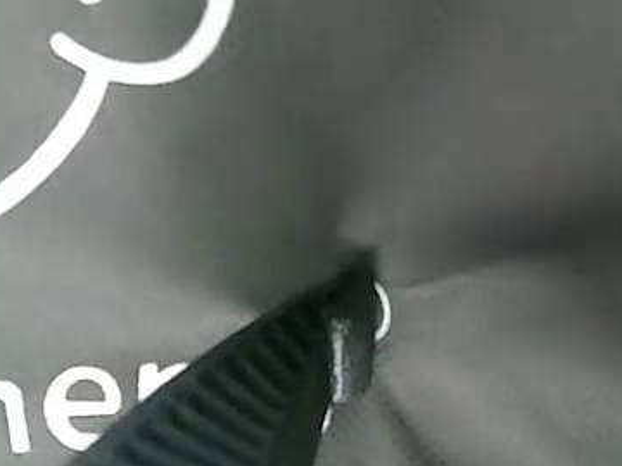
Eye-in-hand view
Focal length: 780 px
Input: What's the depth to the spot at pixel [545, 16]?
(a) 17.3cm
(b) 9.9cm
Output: b
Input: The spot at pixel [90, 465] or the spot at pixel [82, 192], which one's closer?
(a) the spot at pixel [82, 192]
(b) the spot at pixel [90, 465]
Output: b
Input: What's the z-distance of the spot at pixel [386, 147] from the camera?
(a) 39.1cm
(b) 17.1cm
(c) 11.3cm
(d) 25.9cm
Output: c
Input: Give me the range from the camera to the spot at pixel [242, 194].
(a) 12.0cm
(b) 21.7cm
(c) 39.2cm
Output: a
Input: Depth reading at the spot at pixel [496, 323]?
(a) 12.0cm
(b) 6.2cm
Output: a
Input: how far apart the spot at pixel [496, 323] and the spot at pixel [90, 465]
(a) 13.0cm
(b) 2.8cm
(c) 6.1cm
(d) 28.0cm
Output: c
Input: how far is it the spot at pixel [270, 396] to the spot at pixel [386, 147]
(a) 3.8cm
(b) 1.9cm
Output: a
